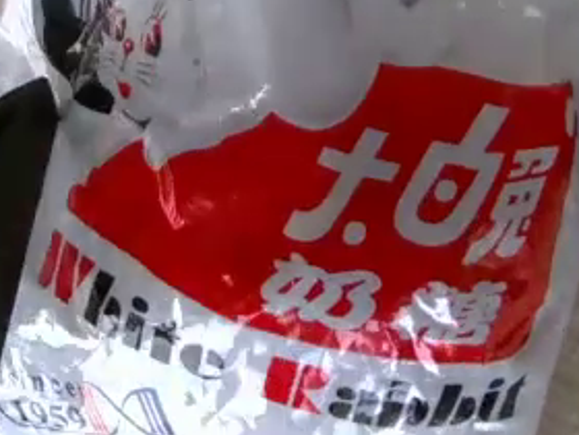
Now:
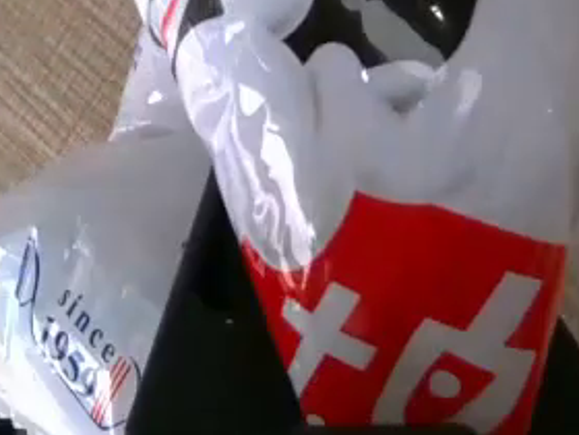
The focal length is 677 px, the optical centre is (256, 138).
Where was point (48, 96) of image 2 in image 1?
out of view
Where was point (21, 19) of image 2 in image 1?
out of view
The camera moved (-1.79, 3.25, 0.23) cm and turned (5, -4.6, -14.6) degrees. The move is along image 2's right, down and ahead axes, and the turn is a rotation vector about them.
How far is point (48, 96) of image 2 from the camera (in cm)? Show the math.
Match in image 1: out of view, so can't triangulate
Depth by eye ≈ 14.9 cm
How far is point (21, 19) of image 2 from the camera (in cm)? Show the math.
Match in image 1: out of view, so can't triangulate
Depth by eye ≈ 15.0 cm
